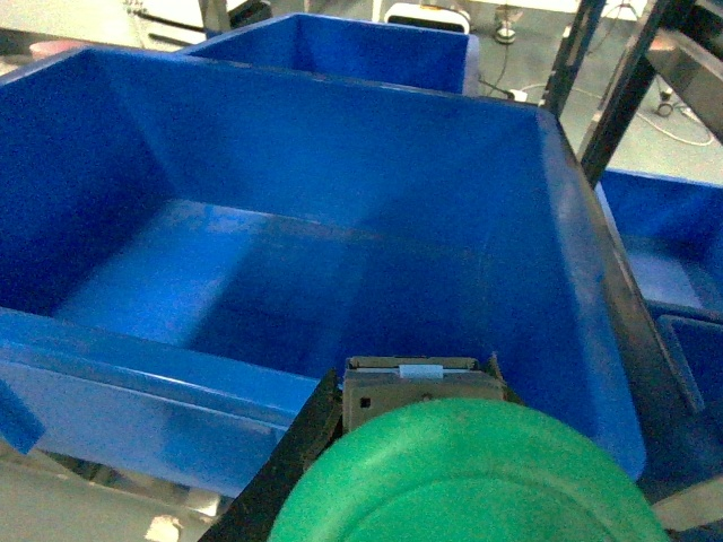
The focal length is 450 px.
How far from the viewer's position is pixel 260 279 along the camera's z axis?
47.1 cm

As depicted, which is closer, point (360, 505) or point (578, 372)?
point (360, 505)

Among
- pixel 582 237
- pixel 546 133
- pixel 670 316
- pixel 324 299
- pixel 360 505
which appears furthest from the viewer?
pixel 670 316

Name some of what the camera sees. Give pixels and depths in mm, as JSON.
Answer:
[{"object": "large blue container", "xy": [147, 360], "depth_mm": 179}, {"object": "green button", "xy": [470, 480], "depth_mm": 66}]

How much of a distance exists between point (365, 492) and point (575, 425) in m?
0.153

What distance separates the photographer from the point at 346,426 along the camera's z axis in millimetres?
83

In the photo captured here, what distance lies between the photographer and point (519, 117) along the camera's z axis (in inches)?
16.41

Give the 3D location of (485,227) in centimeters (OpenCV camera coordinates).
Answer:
(12.8, -5.8, 49.9)

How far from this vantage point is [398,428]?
0.236ft

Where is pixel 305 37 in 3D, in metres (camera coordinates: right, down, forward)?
(-0.122, -0.468, 0.871)

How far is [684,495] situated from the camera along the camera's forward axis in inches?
10.51

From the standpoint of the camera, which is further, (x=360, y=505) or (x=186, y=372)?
(x=186, y=372)

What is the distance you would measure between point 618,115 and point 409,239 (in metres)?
0.528

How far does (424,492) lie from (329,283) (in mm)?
411

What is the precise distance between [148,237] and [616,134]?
31.15 inches

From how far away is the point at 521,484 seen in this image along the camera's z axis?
0.229ft

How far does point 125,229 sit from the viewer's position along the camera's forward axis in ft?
1.677

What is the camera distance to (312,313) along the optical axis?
0.442 meters
